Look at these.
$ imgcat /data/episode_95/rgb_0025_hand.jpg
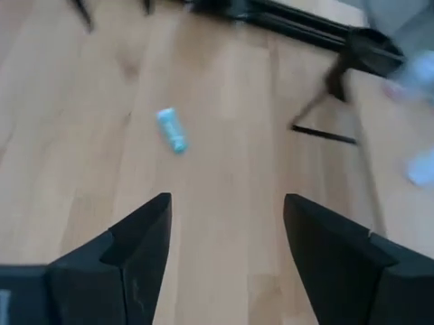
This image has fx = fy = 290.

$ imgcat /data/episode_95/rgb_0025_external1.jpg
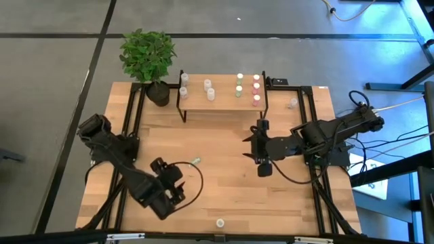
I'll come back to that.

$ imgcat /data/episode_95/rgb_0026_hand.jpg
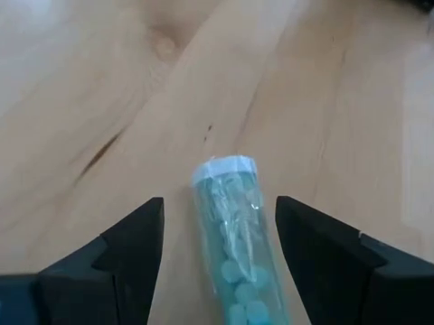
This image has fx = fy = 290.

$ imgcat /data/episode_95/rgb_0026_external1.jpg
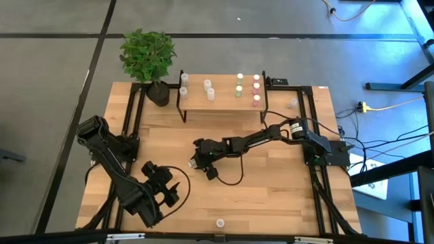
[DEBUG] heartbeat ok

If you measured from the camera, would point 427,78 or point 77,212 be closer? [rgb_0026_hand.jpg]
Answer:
Point 77,212
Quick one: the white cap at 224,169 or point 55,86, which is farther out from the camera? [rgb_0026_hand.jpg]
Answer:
Point 55,86
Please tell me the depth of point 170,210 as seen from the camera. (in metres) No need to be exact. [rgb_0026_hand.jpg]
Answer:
0.13 metres
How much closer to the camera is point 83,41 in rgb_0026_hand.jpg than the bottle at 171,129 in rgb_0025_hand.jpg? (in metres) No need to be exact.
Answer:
0.28 metres
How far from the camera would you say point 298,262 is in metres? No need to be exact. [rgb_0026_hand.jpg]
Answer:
0.10 metres
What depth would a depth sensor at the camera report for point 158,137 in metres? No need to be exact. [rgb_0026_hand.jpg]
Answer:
0.14 metres
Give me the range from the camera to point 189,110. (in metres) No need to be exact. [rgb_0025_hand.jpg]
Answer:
0.47 metres
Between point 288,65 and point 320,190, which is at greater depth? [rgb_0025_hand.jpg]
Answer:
Point 288,65
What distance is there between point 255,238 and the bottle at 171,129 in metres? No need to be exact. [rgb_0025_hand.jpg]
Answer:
0.20 metres
